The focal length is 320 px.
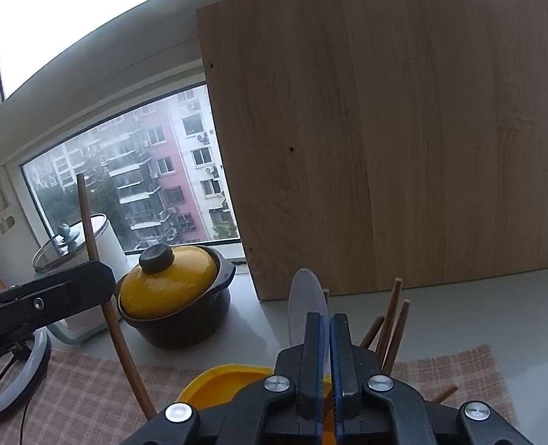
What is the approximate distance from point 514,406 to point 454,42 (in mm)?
397

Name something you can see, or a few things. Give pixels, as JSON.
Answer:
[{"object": "pale spoon", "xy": [308, 293]}]

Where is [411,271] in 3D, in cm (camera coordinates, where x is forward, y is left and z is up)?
(38.6, -18.2, -6.4)

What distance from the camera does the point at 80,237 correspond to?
0.461 meters

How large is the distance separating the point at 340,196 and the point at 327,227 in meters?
0.043

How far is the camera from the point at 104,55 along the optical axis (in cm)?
39.1

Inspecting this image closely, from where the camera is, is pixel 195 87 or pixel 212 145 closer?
pixel 195 87

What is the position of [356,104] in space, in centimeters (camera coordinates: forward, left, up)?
(32.6, -8.8, 13.3)

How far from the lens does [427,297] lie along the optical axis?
37.4 cm

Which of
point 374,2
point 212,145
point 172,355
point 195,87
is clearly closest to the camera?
point 374,2

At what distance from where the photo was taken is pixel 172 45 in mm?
366

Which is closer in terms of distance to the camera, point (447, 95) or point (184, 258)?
point (447, 95)

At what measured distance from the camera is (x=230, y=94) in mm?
353

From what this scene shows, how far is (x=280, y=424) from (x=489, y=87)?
386 millimetres

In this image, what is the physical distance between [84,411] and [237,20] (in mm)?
535

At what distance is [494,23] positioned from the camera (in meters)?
0.245

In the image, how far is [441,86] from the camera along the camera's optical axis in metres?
0.294

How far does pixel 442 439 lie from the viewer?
0.055 meters
